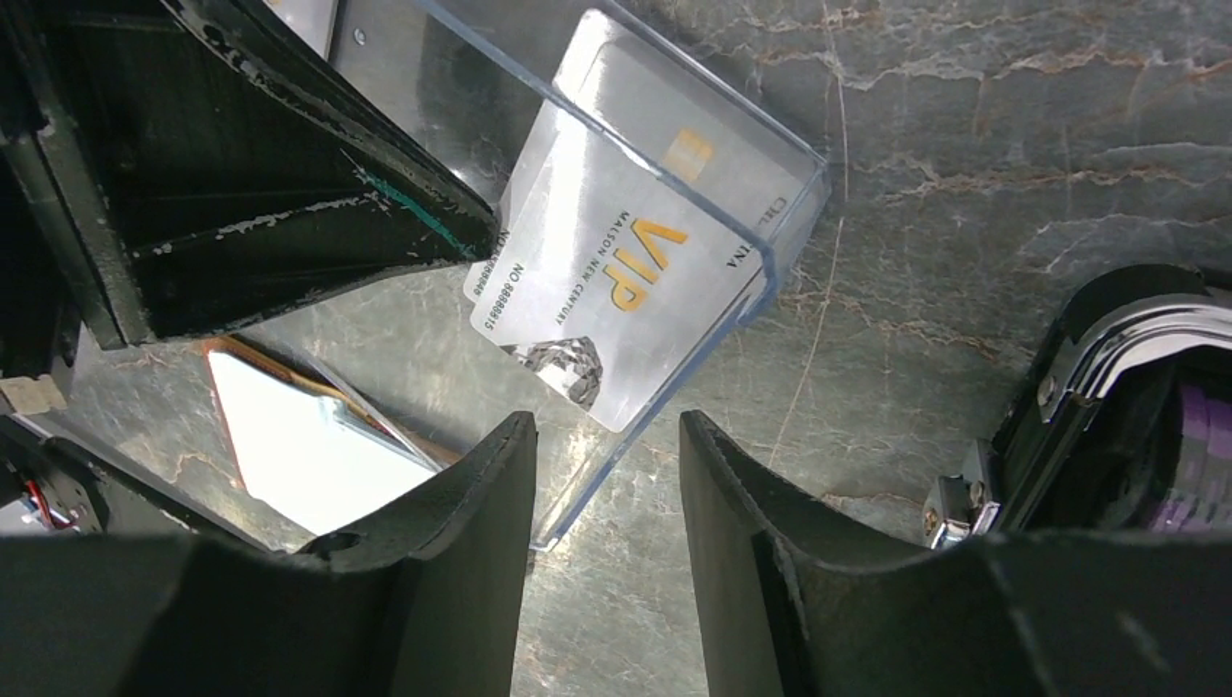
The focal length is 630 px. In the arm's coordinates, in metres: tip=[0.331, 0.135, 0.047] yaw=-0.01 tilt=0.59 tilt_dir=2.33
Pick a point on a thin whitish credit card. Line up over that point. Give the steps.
Thin whitish credit card: at (609, 286)
Where the gripper would land: (650, 372)
Offset right in the picture ≈ -0.011 m
Offset up in the picture ≈ 0.025 m
Picture right, in the arm's axes = (cos(yaw), sin(yaw)) = (cos(-0.01), sin(-0.01)) = (1.000, -0.010)
Picture up, in the arm's axes = (-sin(yaw), cos(yaw)) = (0.010, 1.000)
Move = offset right * picture right + offset up * picture up = -0.011 * (1.000, -0.010) + 0.025 * (0.010, 1.000) = (-0.011, 0.025) m
Goal = tip + move = (0.331, 0.135) + (-0.011, 0.025) = (0.320, 0.160) m
Distance to move = sqrt((-0.011)^2 + 0.025^2) = 0.027 m
Already lined up (within 0.02 m)? 0.027 >= 0.02, so no
